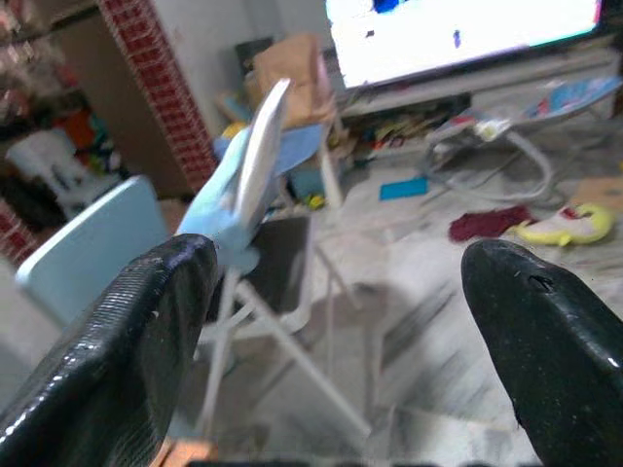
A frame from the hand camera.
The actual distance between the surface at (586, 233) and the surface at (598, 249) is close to six centimetres.
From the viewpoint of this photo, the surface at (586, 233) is one hundred twelve centimetres away.
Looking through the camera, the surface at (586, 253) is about one hundred fourteen centimetres away.
